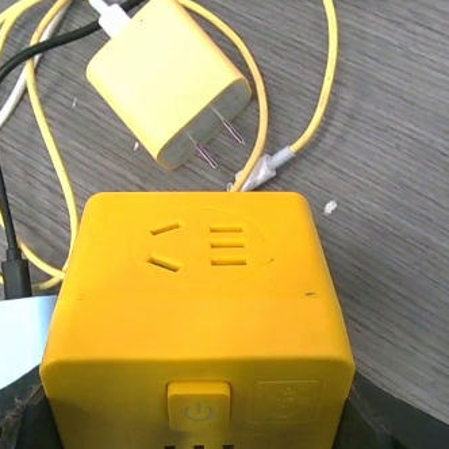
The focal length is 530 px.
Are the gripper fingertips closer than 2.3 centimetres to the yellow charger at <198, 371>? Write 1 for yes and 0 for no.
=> 0
